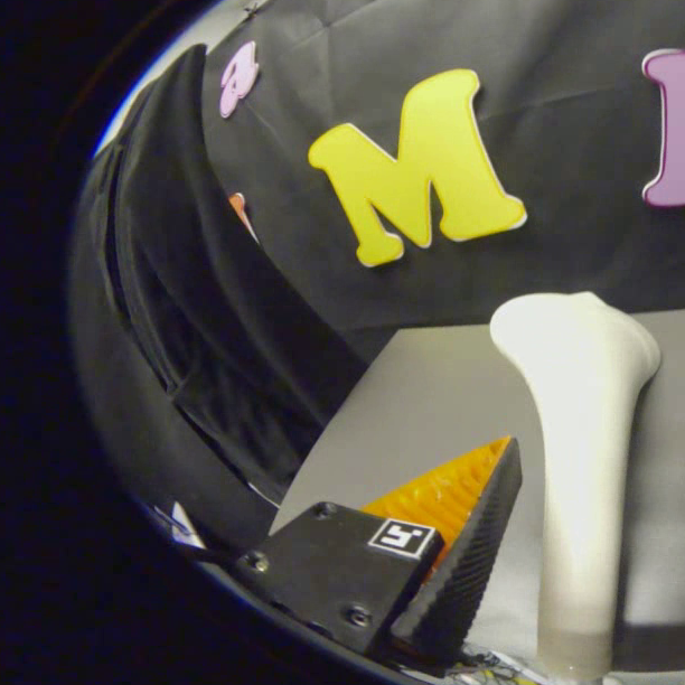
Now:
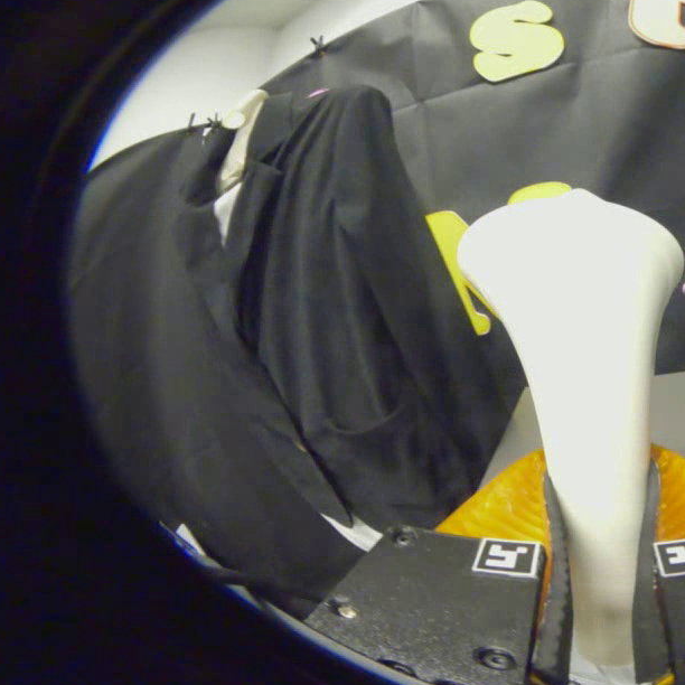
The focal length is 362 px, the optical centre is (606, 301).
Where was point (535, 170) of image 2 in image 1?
[439, 64]
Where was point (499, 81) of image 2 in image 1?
out of view
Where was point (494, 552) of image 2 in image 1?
on the gripper
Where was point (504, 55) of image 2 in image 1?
out of view
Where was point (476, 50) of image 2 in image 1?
out of view
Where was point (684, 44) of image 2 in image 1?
out of view
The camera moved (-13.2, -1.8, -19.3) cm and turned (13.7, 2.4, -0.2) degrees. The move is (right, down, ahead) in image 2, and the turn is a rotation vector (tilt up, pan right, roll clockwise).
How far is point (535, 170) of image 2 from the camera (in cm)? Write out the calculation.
Match in image 1: (439, 64)
Lens distortion: too large to triangulate
Estimated depth ≈ 64.9 cm
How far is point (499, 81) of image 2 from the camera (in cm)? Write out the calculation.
Match in image 1: out of view, so can't triangulate
Estimated depth ≈ 58.0 cm
